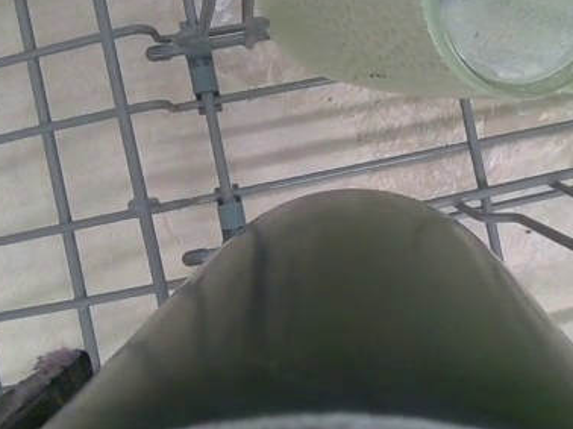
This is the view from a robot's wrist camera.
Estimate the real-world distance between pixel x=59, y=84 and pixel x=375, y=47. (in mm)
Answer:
About 177 mm.
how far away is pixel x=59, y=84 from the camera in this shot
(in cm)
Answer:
About 27.6 cm.
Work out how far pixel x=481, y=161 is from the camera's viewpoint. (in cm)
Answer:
About 26.1 cm.
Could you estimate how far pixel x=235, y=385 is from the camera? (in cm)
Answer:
About 5.8 cm.
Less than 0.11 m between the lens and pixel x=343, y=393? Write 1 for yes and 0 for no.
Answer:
1
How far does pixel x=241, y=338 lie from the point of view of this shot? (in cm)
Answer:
About 6.7 cm.
